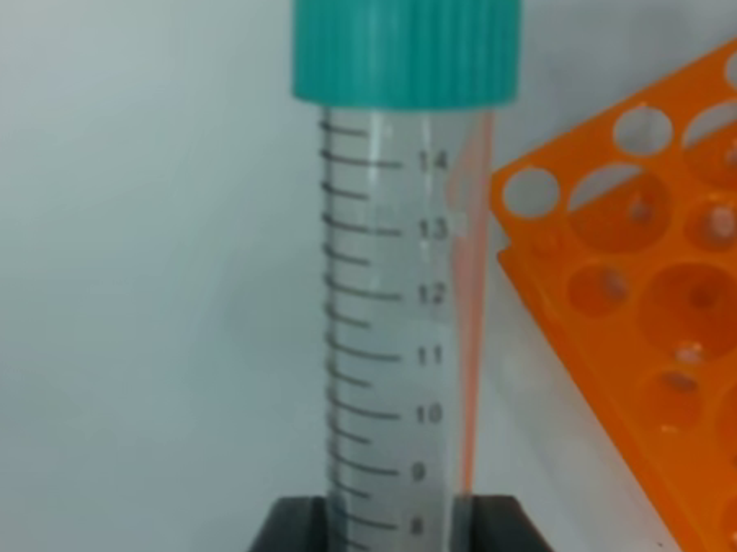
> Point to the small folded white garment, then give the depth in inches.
This image doesn't seem to have a small folded white garment in it.
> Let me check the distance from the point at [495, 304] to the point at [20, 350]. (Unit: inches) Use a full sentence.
In the real scene, the point at [495, 304] and the point at [20, 350] are separated by 6.6 in, point to point.
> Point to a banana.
There isn't a banana in this view.
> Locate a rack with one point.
[721, 330]
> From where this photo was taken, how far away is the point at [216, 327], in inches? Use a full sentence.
The point at [216, 327] sits 12.9 in from the camera.
